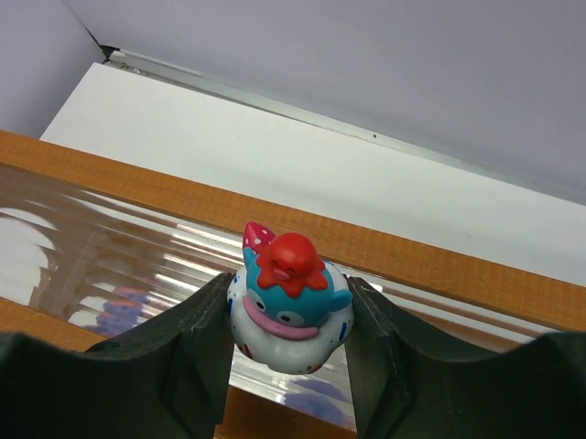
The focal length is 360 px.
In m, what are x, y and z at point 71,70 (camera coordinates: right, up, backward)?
(-0.384, 0.259, -0.624)

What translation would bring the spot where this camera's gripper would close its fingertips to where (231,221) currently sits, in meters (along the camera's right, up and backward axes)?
(-0.026, 0.017, -0.027)

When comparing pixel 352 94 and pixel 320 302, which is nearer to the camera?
pixel 320 302

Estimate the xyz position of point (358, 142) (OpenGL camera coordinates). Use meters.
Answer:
(0.095, 0.107, -0.507)

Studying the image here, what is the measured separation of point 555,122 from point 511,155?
0.070 meters

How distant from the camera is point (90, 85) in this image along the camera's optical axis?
594 mm

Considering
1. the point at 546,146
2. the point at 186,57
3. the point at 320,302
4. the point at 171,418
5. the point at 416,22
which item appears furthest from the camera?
the point at 186,57

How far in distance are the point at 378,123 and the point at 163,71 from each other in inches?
14.30

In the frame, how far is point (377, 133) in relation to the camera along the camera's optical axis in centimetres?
52.1

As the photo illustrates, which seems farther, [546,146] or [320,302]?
[546,146]

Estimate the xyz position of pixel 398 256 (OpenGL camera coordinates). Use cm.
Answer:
(4.9, -1.7, -16.3)

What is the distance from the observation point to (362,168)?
19.43 inches

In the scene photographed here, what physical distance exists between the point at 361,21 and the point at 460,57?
0.111m

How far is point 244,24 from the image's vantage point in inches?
18.47

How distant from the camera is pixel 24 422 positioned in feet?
0.117

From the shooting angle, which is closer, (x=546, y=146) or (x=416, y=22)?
(x=416, y=22)

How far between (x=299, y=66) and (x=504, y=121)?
266 millimetres

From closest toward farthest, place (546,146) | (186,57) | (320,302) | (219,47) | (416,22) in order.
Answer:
(320,302) → (416,22) → (546,146) → (219,47) → (186,57)

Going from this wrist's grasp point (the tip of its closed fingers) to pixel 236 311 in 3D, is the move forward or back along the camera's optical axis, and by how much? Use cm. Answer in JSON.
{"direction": "back", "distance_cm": 3.6}

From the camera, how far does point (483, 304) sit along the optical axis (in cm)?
15.4

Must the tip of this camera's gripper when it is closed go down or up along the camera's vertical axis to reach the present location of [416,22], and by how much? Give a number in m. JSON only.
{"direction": "up", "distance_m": 0.216}

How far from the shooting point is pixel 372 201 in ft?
1.561

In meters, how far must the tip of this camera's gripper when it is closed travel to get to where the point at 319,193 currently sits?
0.343

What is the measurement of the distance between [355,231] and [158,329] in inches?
4.24

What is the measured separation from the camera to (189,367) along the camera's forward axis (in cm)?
7.8

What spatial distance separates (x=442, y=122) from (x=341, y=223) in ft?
1.186

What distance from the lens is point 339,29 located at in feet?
1.348
